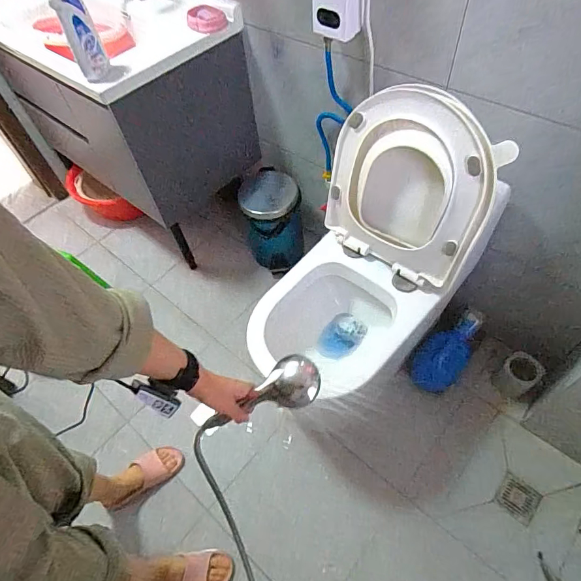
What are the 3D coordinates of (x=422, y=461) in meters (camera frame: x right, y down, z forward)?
(0.398, 0.514, 1.213)

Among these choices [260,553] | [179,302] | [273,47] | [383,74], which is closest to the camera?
[383,74]

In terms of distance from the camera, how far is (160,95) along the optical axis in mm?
1457

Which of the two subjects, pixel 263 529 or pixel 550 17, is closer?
pixel 550 17

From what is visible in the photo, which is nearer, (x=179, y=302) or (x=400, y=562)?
(x=400, y=562)

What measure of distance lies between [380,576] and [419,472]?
0.29 m

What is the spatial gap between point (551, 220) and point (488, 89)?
1.126 feet

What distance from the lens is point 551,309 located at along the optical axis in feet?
3.62

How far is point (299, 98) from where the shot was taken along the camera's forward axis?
1.26 meters

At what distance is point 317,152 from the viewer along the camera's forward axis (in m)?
1.33

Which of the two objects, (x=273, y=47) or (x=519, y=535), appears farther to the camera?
(x=273, y=47)

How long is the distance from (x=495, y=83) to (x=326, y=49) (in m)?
0.44

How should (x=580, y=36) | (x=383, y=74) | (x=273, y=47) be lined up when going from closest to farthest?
1. (x=580, y=36)
2. (x=383, y=74)
3. (x=273, y=47)

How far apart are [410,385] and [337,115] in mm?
868

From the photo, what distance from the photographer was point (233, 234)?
1.67 meters

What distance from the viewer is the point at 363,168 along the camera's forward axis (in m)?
0.96

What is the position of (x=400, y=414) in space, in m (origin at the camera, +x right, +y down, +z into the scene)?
(0.348, 0.393, 1.273)

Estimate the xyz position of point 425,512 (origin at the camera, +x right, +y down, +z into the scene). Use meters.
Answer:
(0.385, 0.633, 1.149)

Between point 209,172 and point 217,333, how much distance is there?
2.073 ft

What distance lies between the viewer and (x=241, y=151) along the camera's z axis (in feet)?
5.02

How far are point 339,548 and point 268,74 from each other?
1.45 metres

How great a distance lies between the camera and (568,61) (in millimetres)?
749

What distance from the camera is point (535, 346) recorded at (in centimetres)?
116.9
